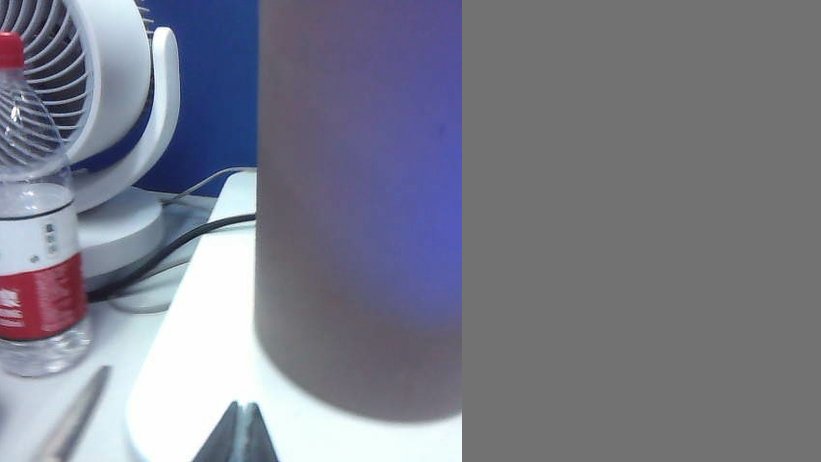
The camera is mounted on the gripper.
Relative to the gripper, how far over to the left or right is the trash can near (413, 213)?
6.3 cm right

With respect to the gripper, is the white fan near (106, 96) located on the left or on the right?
left

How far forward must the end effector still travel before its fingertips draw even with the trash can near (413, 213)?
10.6 cm

